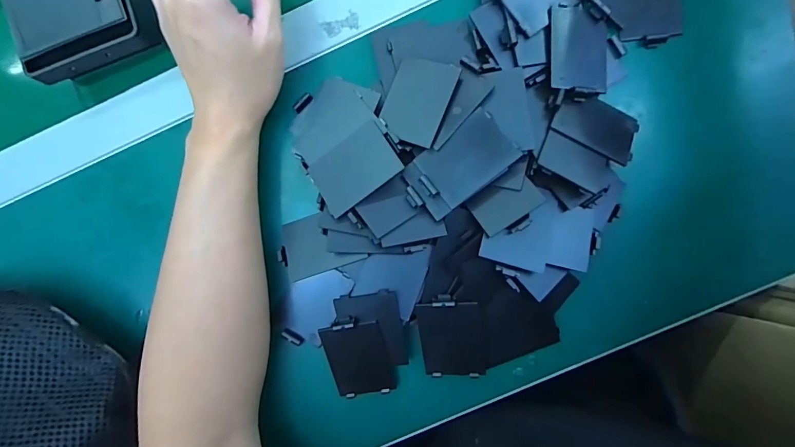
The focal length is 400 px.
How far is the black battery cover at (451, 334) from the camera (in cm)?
29.1
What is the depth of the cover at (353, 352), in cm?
29.6
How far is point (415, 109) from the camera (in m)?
0.281
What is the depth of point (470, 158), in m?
0.273
